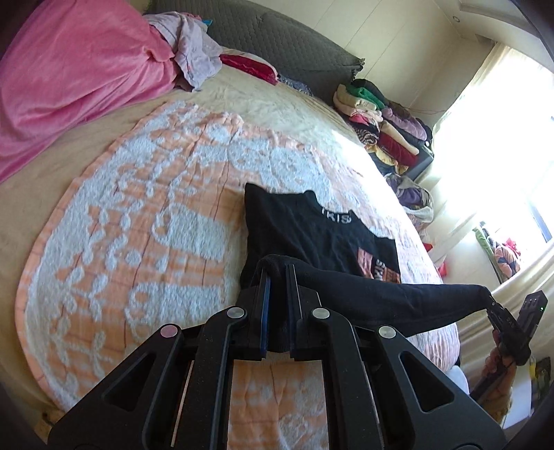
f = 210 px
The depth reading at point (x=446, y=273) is 1.35 m.
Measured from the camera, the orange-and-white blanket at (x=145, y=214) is 0.25 m away.
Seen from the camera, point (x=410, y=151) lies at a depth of 1.65 m.
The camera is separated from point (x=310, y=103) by 1.32 m.
